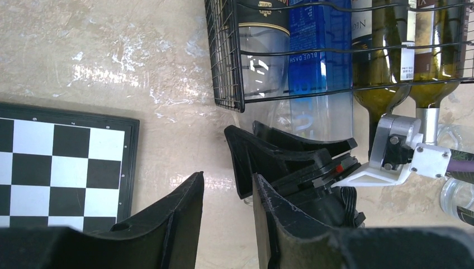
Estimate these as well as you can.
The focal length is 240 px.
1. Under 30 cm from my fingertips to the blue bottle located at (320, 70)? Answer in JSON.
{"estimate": true}
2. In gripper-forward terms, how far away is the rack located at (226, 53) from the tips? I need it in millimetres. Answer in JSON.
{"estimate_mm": 117}
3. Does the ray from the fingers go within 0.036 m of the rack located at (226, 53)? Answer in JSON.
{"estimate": true}
